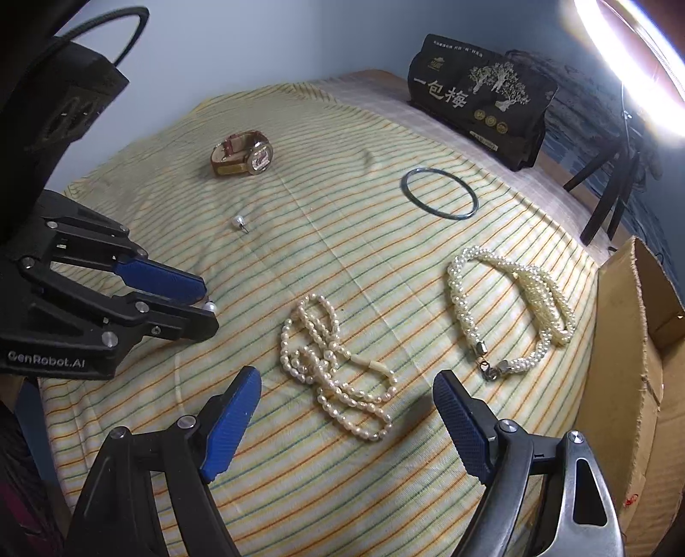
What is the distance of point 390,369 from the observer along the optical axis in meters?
0.126

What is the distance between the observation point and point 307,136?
0.248 m

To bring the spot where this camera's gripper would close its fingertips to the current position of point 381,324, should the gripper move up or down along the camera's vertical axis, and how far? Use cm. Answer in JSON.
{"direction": "up", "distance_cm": 2.2}

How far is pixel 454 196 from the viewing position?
207mm

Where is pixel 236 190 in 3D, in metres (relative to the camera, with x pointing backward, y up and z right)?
(-0.196, 0.090, -0.090)

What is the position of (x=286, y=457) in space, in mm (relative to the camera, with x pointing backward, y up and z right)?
(-103, -73, -26)

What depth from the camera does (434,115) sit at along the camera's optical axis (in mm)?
324

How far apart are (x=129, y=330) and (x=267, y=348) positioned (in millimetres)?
71

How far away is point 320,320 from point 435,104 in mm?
381

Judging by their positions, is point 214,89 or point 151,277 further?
point 214,89

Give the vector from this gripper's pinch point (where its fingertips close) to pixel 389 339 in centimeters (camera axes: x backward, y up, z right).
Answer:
(-0.6, 1.5, 2.3)

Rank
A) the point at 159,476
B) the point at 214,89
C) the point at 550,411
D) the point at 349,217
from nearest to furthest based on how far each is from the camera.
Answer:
the point at 159,476
the point at 550,411
the point at 349,217
the point at 214,89

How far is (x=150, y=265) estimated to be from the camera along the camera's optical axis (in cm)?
11.6

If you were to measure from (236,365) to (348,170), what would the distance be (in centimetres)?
18.3

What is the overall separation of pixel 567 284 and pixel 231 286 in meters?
0.259

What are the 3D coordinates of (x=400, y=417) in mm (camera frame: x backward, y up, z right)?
(-115, -57, 27)

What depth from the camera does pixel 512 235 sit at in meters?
0.187

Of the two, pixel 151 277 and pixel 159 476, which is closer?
pixel 159 476

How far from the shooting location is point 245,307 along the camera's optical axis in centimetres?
14.3

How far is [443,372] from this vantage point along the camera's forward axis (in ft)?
0.350

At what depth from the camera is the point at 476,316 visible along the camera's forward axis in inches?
5.68

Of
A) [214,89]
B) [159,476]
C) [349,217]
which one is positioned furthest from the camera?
[214,89]

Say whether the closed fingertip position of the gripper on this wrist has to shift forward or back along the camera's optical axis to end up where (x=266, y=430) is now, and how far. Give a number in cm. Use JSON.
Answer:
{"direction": "back", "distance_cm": 2.0}

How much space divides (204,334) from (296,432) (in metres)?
0.071

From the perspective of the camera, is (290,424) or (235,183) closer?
(290,424)

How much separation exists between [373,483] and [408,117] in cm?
40.8

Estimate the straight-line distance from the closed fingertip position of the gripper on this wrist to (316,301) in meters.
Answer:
0.042
